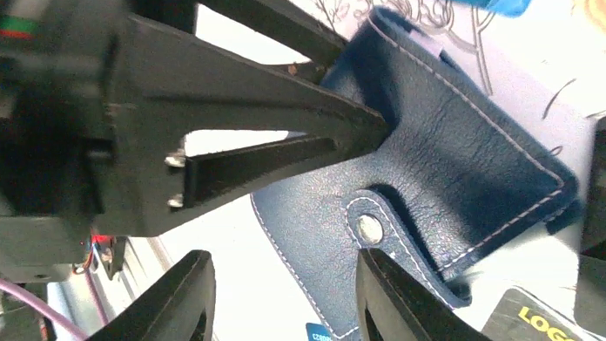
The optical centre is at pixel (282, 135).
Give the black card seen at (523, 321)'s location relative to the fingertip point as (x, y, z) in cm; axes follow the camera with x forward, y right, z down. (1.1, 6.8, 2.0)
